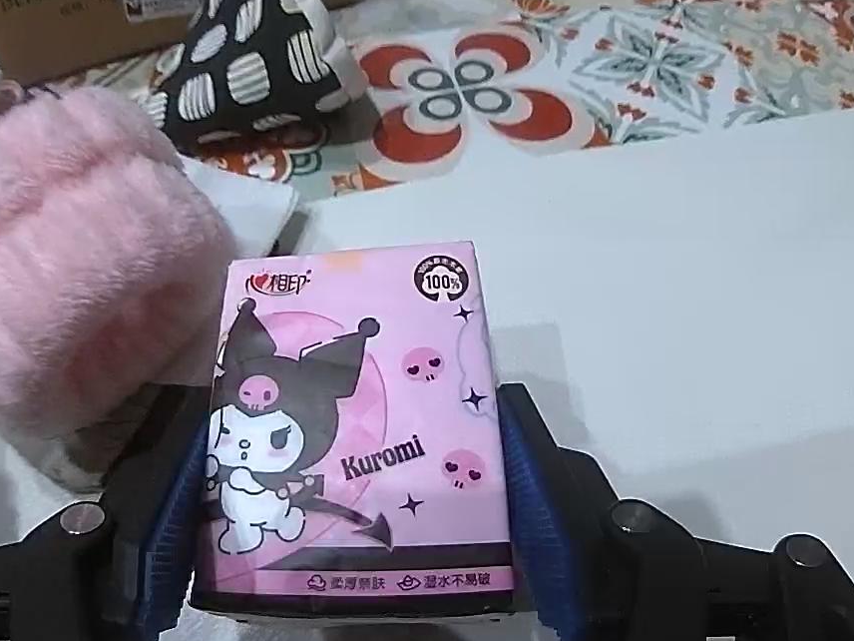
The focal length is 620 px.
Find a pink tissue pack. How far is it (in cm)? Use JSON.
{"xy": [354, 443], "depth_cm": 9.5}
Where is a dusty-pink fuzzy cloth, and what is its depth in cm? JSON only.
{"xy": [72, 258], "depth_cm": 10.6}
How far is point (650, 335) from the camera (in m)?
0.155
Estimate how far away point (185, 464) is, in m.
0.088
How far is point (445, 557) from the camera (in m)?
0.083
